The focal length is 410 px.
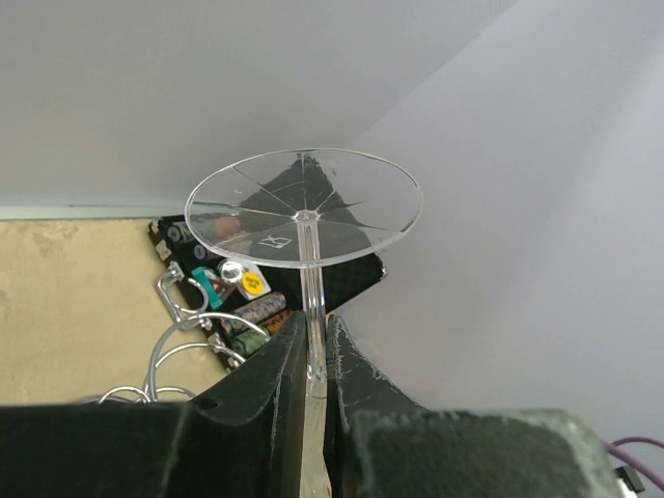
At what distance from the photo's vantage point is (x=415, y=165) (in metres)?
0.923

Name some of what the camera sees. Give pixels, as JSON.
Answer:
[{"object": "clear wine glass", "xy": [304, 208]}]

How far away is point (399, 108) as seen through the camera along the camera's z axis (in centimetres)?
92.8

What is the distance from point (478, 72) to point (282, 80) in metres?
0.441

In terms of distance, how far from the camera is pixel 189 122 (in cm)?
61.9

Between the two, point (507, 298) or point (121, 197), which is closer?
point (121, 197)

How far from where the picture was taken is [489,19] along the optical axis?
81.0 cm

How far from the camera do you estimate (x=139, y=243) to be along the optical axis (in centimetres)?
68.3

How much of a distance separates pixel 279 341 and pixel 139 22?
466 millimetres

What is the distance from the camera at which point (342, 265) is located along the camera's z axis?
0.831 meters

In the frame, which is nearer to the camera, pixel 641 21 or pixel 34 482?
pixel 34 482

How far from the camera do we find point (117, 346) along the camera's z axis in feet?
1.841

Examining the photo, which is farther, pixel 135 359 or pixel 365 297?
pixel 365 297

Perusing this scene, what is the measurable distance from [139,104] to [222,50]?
13.1cm

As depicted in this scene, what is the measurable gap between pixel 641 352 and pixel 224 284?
2.592 ft

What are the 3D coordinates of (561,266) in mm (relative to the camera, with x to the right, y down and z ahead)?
(444, 27, 798)

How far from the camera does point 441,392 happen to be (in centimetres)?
93.9

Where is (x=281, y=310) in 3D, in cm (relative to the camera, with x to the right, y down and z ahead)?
(-11.5, 11.8, 81.5)
